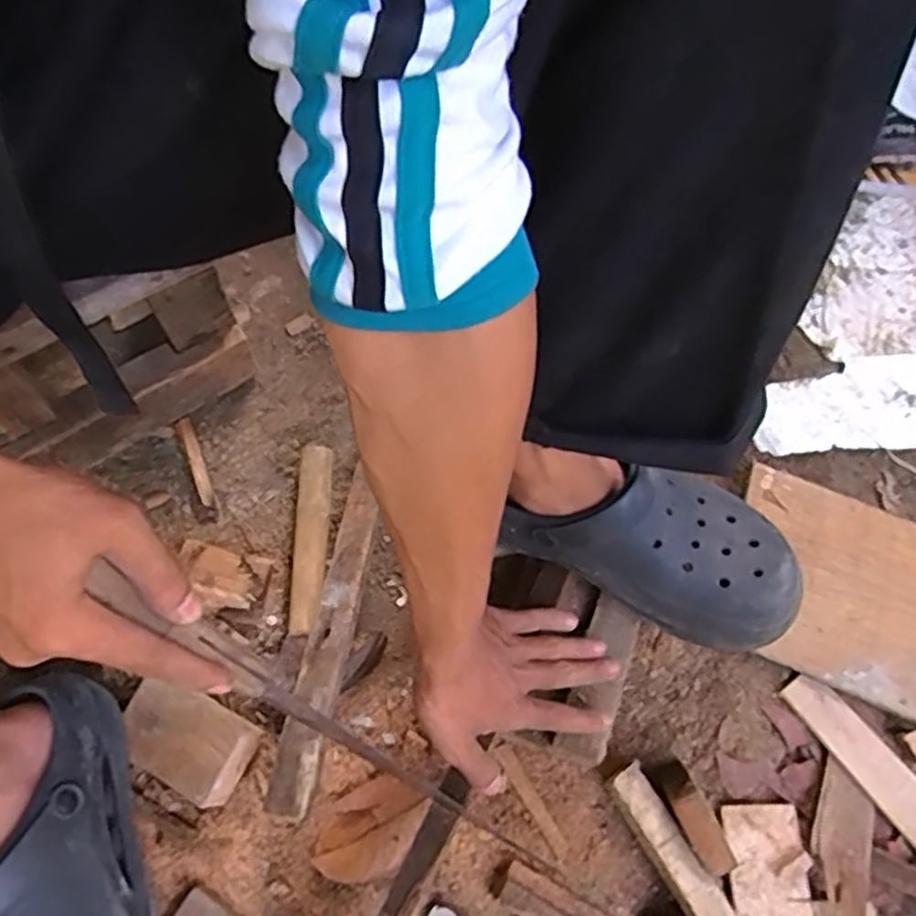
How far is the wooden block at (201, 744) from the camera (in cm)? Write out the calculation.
Edge pixels: (128, 704), (243, 775)
Physical size ~ 10.5 cm
Apparent size = sqrt((243 - 128)**2 + (775 - 704)**2) = 135 px
Focal length ~ 730 px
Distance from the camera = focal length * physical size / apparent size = 730 * 10.5 / 135 = 56.8 cm
